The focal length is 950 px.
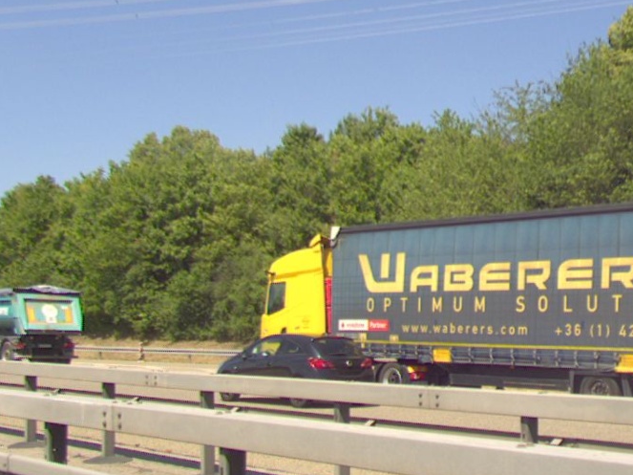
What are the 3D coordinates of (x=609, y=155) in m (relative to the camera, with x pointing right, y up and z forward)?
(12.23, 3.43, 38.70)

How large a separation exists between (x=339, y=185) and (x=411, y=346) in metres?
38.1

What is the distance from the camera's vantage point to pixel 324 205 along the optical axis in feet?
187

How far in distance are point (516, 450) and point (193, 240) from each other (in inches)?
2029

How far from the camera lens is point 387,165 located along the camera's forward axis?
185ft

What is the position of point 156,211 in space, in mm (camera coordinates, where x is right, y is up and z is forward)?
(-9962, 1545, 64741)

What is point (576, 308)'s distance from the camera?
17.8 metres

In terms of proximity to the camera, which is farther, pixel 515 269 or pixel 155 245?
pixel 155 245

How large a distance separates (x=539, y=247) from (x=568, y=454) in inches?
291

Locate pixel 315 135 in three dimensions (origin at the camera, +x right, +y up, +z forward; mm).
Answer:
(190, 6685, 66339)

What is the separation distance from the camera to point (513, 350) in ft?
61.8

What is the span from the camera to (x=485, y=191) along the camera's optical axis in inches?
1871

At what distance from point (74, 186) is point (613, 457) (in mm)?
72667

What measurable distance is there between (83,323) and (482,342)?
2328 centimetres

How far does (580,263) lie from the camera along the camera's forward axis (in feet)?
58.5

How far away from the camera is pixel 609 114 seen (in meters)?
39.9

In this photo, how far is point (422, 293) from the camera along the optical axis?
69.3ft

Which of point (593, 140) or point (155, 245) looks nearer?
point (593, 140)

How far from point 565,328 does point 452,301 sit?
9.91ft

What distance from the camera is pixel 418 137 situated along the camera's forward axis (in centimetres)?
6157

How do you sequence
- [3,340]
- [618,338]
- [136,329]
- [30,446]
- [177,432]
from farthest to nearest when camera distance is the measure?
[136,329], [3,340], [618,338], [30,446], [177,432]

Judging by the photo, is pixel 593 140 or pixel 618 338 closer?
pixel 618 338

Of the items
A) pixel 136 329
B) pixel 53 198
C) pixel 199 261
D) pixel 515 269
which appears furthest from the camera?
pixel 53 198
